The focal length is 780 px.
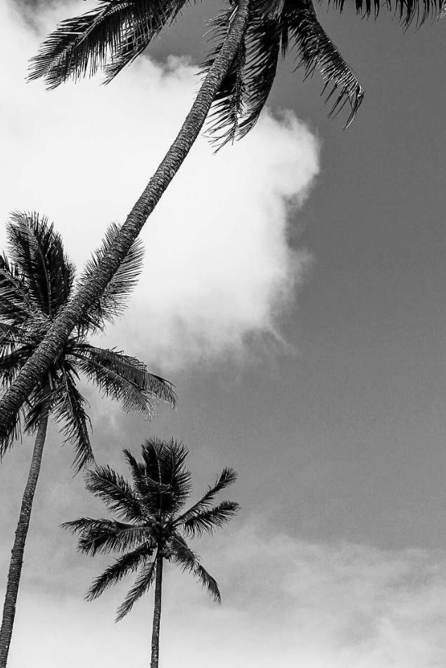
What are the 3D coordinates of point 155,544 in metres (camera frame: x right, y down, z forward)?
(-2.27, 7.10, 26.34)

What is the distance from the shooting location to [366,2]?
13474 mm

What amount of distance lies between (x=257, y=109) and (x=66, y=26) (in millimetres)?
3719

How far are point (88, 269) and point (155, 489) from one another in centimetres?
1110

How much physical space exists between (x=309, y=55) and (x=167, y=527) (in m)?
17.3

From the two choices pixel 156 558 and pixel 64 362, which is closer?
pixel 64 362

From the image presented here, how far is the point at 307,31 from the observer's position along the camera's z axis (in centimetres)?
1386

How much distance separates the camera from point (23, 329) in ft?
62.7

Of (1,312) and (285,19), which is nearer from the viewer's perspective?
(285,19)

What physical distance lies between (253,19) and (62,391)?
10151 mm

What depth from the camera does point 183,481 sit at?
27118 mm

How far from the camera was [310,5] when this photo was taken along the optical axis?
1359cm

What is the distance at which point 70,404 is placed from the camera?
19703 millimetres

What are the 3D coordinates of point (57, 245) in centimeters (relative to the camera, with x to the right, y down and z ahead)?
(-415, -222, 1970)

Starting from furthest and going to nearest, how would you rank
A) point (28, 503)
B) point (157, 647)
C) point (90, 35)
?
point (157, 647) > point (28, 503) > point (90, 35)

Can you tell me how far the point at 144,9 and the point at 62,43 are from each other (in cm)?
141

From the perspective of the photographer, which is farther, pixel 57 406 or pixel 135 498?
pixel 135 498

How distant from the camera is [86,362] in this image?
63.4ft

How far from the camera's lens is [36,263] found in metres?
19.4

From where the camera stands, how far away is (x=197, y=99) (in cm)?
1132

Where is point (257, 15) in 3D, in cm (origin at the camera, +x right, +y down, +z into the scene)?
(57, -536, 1325)

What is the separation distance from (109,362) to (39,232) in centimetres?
375

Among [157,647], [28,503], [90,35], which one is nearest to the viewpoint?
[90,35]
